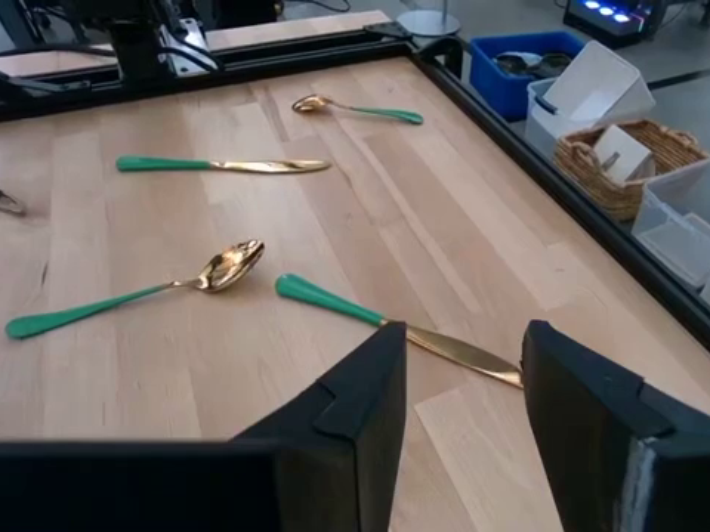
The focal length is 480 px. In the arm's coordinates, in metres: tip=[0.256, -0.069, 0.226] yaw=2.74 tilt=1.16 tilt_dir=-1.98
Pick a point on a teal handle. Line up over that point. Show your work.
Teal handle: at (293, 287)
Spot straight below the gripper: below the picture
Gap right in the picture ≈ -0.117 m
Gap up in the picture ≈ 0.214 m
Picture right, in the arm's axes = (cos(yaw), sin(yaw)) = (cos(2.74), sin(2.74)) = (-0.920, 0.391)
Picture up, in the arm's axes = (-sin(yaw), cos(yaw)) = (-0.391, -0.920)
Move = gap right × picture right + gap up × picture up = -0.117 × (-0.920, 0.391) + 0.214 × (-0.391, -0.920) = (0.024, -0.243) m
Target = tip + move = (0.256, -0.069) + (0.024, -0.243) = (0.280, -0.312) m
Length of the move = √(0.024² + (-0.243)²) = 0.244 m
Lined up already (within 0.02 m)? 0.244 ≥ 0.02, so no
